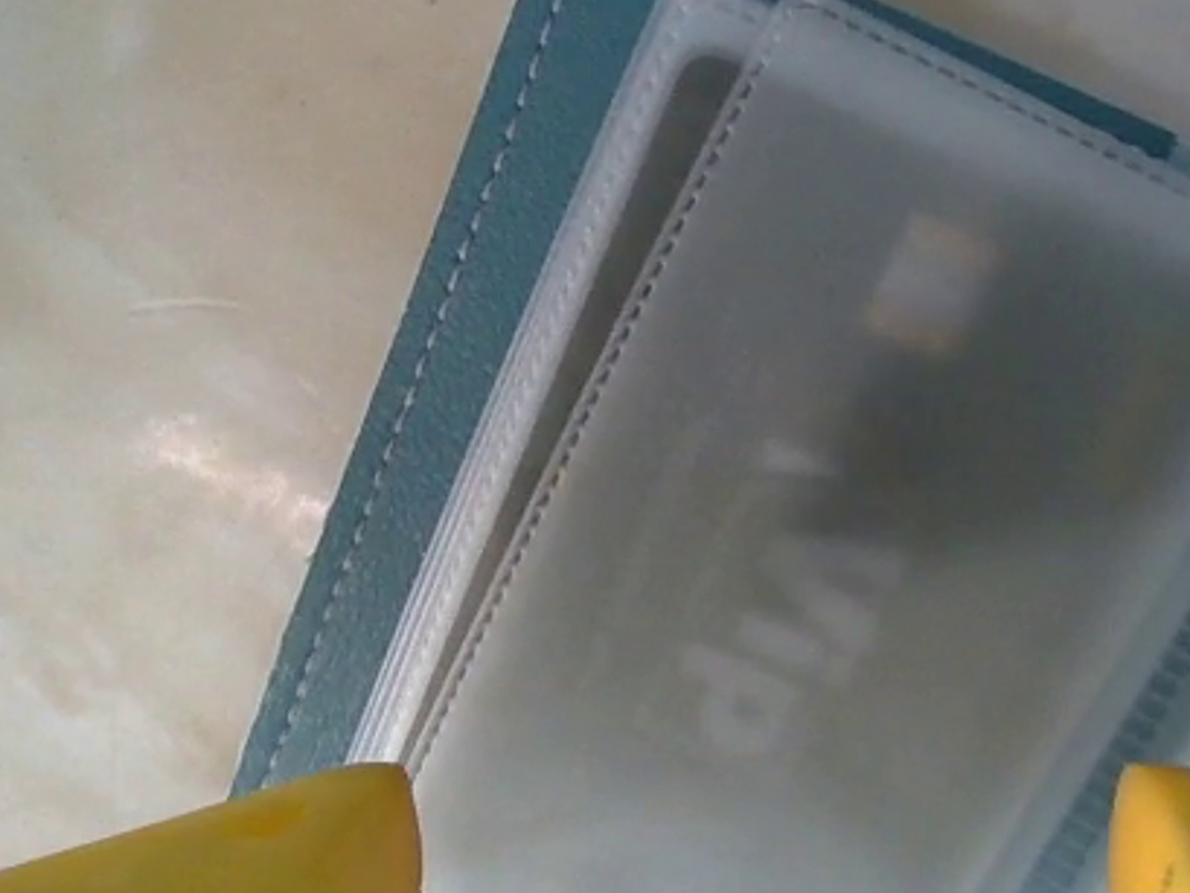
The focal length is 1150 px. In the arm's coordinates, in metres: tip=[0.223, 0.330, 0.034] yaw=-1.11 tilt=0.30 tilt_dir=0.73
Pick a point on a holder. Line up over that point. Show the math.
Holder: at (434, 365)
Spot straight below the gripper: (781, 723)
Offset right in the image ≈ -0.032 m
Offset up in the image ≈ 0.035 m
Image right, in the arm's axes = (cos(yaw), sin(yaw)) = (cos(-1.11), sin(-1.11)) = (0.445, -0.896)
Image up, in the arm's axes = (-sin(yaw), cos(yaw)) = (0.896, 0.445)
Move = offset right × image right + offset up × image up = -0.032 × (0.445, -0.896) + 0.035 × (0.896, 0.445) = (0.017, 0.044) m
Goal = tip + move = (0.223, 0.330) + (0.017, 0.044) = (0.240, 0.374) m
Length of the move = √(0.017² + 0.044²) = 0.047 m
Already lined up (within 0.02 m)? 0.047 ≥ 0.02, so no
